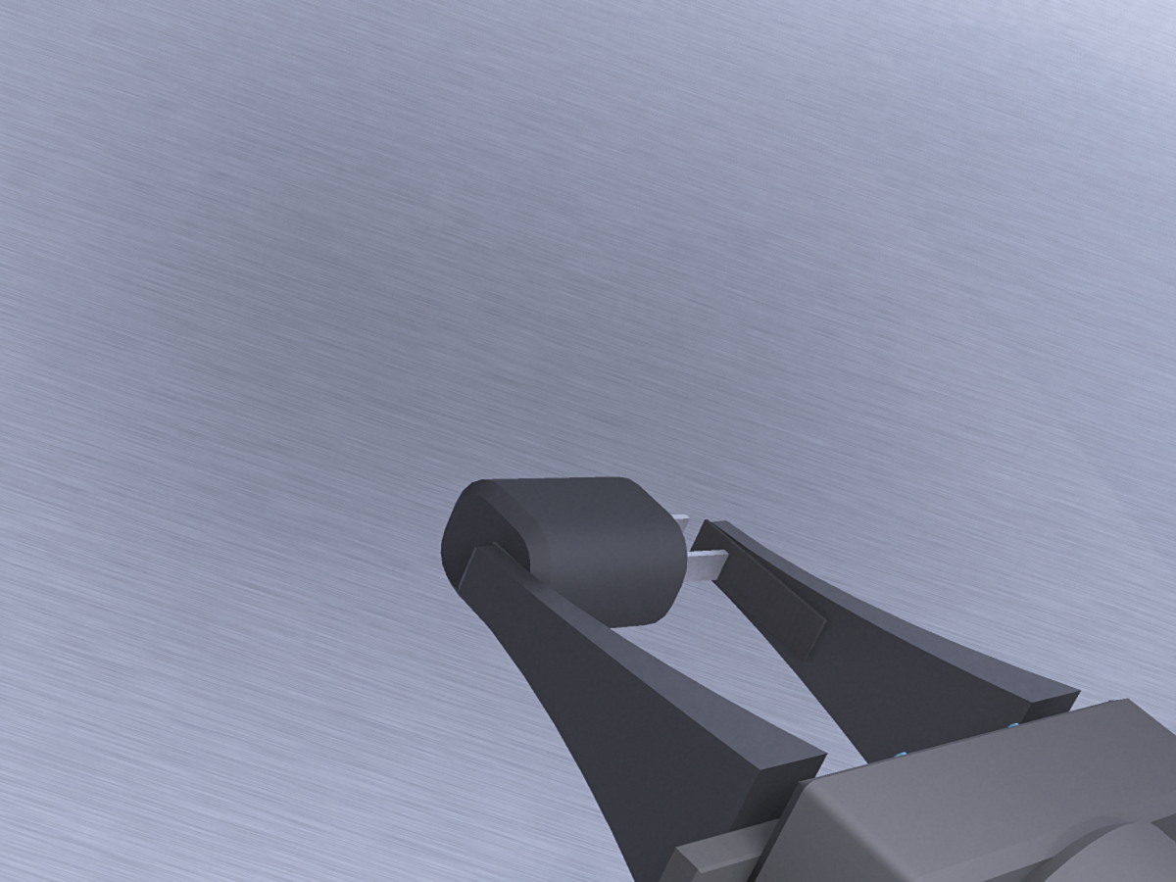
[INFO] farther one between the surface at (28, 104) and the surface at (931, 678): The surface at (28, 104).
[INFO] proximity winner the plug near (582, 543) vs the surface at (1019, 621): The plug near (582, 543).
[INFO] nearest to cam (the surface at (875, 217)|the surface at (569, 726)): The surface at (569, 726).
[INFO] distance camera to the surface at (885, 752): 402 mm.
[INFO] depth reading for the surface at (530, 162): 1330 mm.
